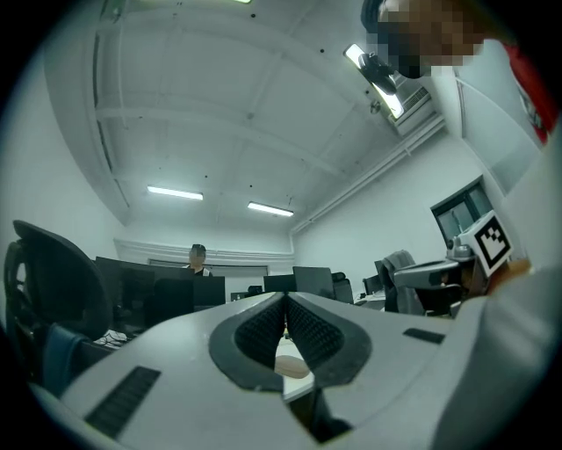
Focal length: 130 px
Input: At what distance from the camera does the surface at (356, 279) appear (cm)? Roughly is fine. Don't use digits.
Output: two hundred fifty-nine centimetres
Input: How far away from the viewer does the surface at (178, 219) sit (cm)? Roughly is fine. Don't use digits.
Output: three hundred twenty-one centimetres
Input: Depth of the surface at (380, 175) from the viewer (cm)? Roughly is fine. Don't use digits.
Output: two hundred forty-two centimetres
